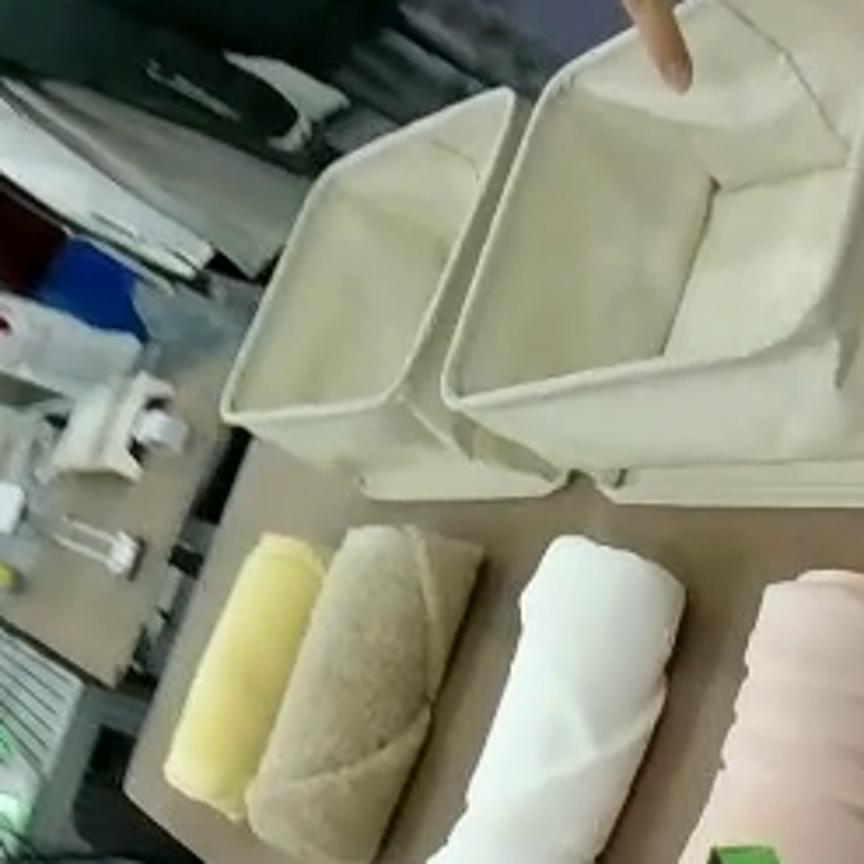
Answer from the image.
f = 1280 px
**Question:** In the picture, would the beige towel at (397, 585) be moved right or left to get to the light pink towel at (834, 701)?
**Answer:** Right.

**Question:** Is the beige towel at (397, 585) over 40 millimetres across? (Y/N)
**Answer:** Y.

**Question:** Relative to the light pink towel at (834, 701), is the beige towel at (397, 585) closer to or farther from the camera?
**Answer:** Farther.

